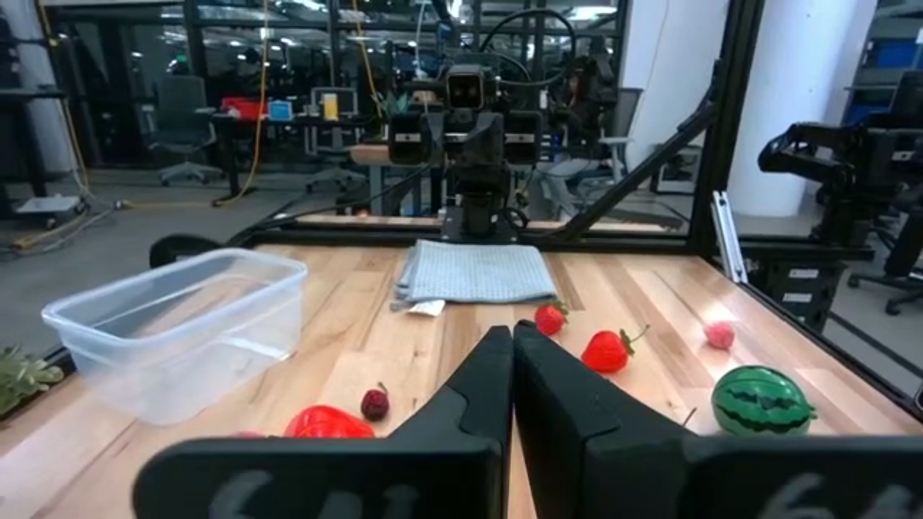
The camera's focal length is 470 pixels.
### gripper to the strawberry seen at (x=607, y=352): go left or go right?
Right.

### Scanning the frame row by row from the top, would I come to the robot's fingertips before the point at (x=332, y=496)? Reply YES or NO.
YES.

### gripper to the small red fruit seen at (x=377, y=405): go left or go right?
Left.

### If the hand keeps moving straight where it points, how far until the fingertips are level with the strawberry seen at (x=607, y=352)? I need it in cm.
28.2cm.

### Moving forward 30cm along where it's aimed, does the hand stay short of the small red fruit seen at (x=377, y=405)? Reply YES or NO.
NO.

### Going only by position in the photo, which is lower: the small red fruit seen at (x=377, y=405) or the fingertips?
The small red fruit seen at (x=377, y=405).

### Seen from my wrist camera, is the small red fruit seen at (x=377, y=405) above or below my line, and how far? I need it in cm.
Down 17.6cm.

